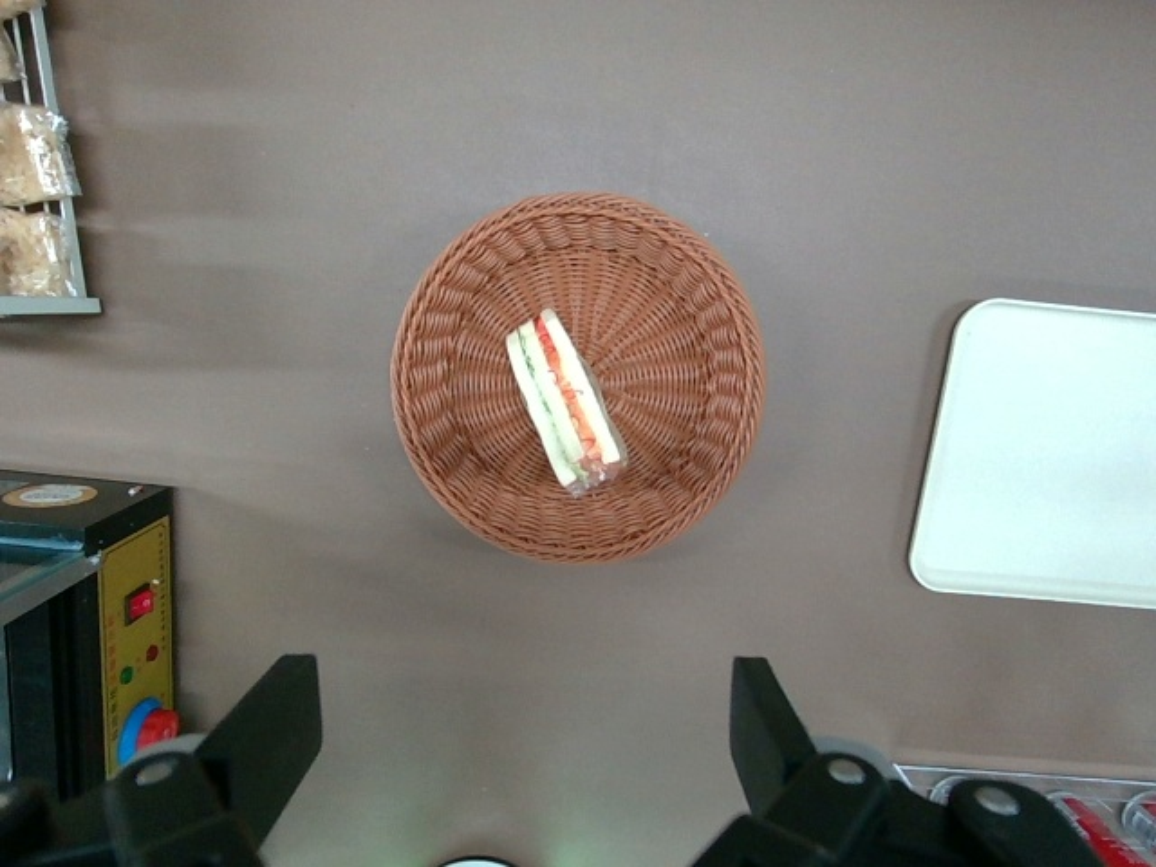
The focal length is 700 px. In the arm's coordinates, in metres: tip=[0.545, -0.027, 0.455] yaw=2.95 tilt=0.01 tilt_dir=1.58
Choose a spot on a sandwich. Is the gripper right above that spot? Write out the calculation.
Sandwich: pixel (580, 438)
Spot straight below the gripper: (562, 432)
Error right in the image ≈ 0.014 m
Error up in the image ≈ -0.003 m
Image right, in the arm's axes = (cos(yaw), sin(yaw)) = (cos(2.95), sin(2.95)) = (-0.982, 0.190)
Image up, in the arm's axes = (-sin(yaw), cos(yaw)) = (-0.190, -0.982)
Move = error right × image right + error up × image up = 0.014 × (-0.982, 0.190) + (-0.003) × (-0.190, -0.982) = (-0.013, 0.006) m
Target = tip + move = (0.545, -0.027) + (-0.013, 0.006) = (0.532, -0.021) m
Length of the move = √((-0.013)² + 0.006²) = 0.014 m
Lined up (within 0.02 m)? 0.014 < 0.02, so yes
